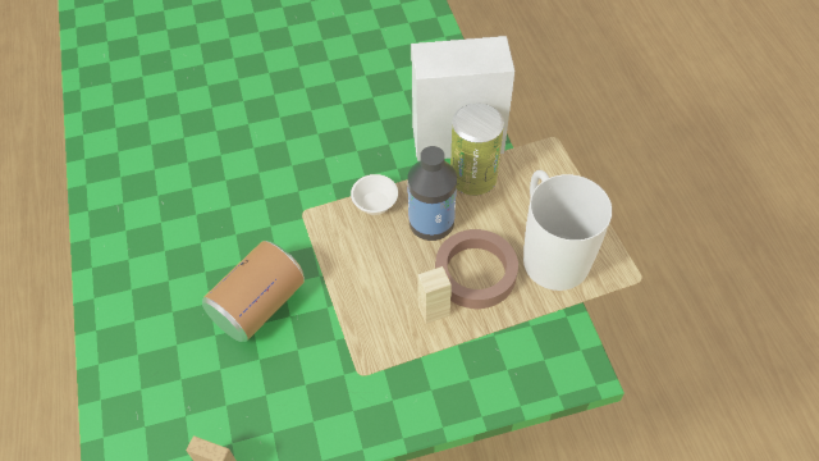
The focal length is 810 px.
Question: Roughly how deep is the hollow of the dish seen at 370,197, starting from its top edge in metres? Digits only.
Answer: 0.021

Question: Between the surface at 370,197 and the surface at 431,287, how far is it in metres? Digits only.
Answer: 0.218

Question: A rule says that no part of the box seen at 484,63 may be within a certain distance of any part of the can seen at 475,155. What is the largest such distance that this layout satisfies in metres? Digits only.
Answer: 0.006

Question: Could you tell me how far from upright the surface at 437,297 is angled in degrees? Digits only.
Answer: 0

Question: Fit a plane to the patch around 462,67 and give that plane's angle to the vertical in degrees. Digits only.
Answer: 90

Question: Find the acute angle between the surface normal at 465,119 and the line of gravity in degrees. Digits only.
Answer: 0

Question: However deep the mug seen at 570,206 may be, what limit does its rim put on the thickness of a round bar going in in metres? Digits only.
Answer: 0.094

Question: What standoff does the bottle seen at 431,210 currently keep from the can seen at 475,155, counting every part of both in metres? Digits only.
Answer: 0.030

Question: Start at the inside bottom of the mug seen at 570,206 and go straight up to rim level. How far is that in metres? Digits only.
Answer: 0.121

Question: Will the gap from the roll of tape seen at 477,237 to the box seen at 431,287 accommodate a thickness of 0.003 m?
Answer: yes

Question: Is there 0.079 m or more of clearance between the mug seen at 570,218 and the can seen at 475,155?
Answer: no

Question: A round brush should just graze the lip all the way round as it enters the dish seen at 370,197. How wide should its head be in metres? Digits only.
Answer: 0.058

